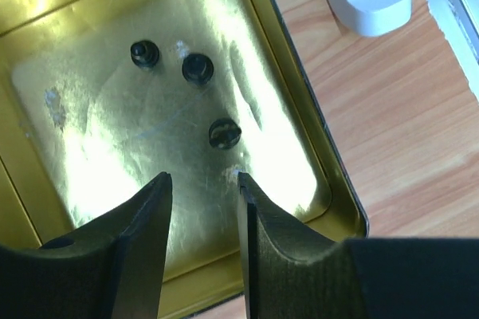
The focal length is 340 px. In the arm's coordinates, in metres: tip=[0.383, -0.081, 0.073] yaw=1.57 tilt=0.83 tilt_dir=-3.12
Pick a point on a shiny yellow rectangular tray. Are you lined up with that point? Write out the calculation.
Shiny yellow rectangular tray: pixel (50, 126)
Spot straight below the gripper: (209, 168)
Gap right in the picture: about -0.091 m
Gap up in the picture: about 0.024 m
Picture right, in the arm's axes = (cos(yaw), sin(yaw)) = (cos(1.57), sin(1.57)) = (0.001, 1.000)
Picture up, in the arm's axes = (-sin(yaw), cos(yaw)) = (-1.000, 0.001)
Move = gap right * picture right + gap up * picture up = -0.091 * (0.001, 1.000) + 0.024 * (-1.000, 0.001) = (-0.024, -0.091) m
New position = tip + move = (0.383, -0.081) + (-0.024, -0.091) = (0.359, -0.172) m
Length of the move = sqrt((-0.024)^2 + (-0.091)^2) = 0.094 m
Lined up (within 0.02 m)? 0.094 >= 0.02, so no
